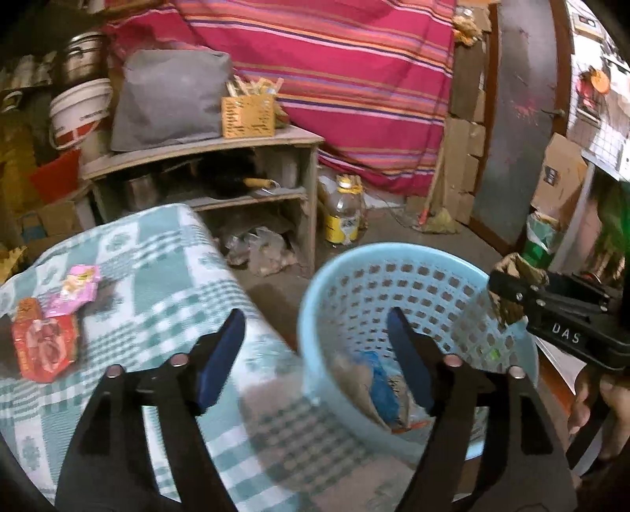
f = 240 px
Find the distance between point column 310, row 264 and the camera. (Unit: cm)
96.0
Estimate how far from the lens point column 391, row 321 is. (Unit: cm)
10.7
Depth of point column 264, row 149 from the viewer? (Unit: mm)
801
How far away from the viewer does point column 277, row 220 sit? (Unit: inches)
40.6
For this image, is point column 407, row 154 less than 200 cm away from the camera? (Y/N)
Y
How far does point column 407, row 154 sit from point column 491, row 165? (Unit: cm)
58.4
